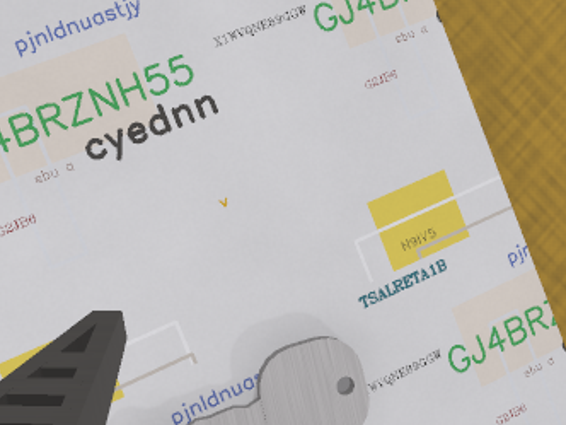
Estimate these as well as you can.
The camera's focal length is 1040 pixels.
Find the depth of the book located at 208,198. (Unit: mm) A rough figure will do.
223 millimeters.
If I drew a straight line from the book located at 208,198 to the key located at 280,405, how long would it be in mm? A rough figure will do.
46 millimeters.
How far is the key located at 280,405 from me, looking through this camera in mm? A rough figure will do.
224 millimeters.
